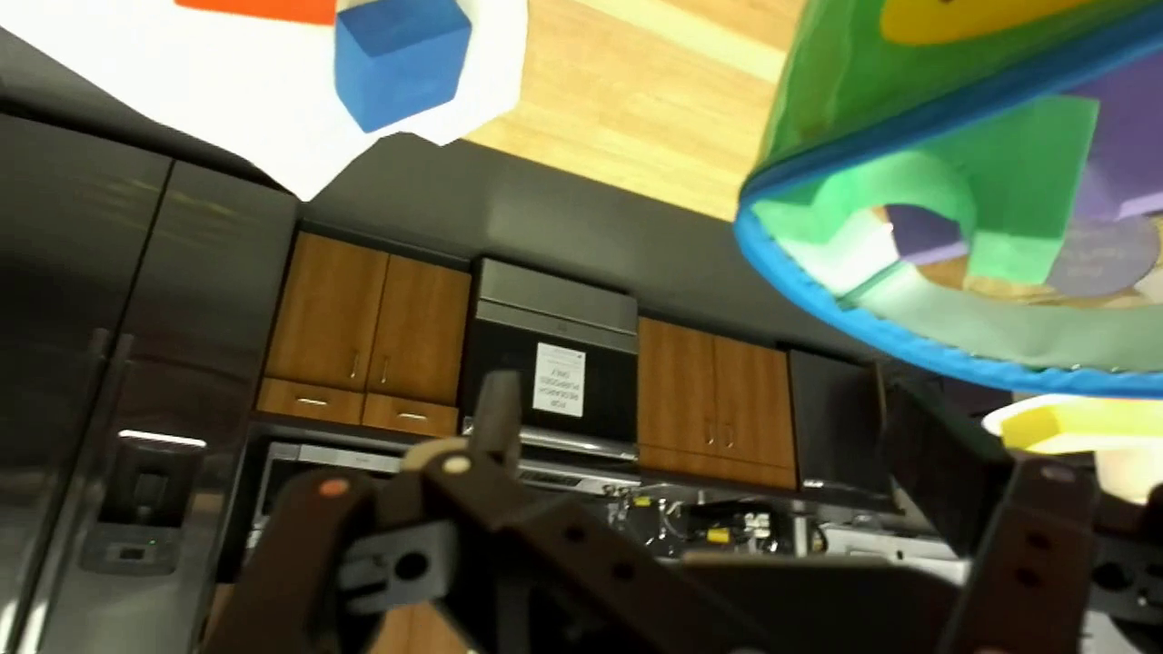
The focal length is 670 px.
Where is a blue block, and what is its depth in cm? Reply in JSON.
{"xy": [402, 37], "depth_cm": 40.1}
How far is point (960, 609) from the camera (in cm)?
7.5
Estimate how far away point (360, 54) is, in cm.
39.7
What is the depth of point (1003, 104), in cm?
11.9
